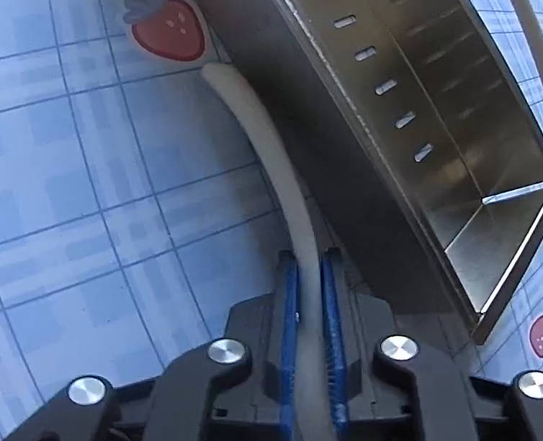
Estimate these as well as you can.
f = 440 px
Measured from the camera, the white spoon near <262, 142> is 118 millimetres away.
In camera coordinates, the long steel utensil tray near <377, 41> has a depth of 166 millimetres.
From the lens, the surface at <337, 48> is about 155 millimetres away.
The 3D distance between the white spoon near <262, 142> and the long steel utensil tray near <377, 41> comes to 83 millimetres.
Along the camera's viewing axis, the surface at <177, 17> is 126 millimetres out.
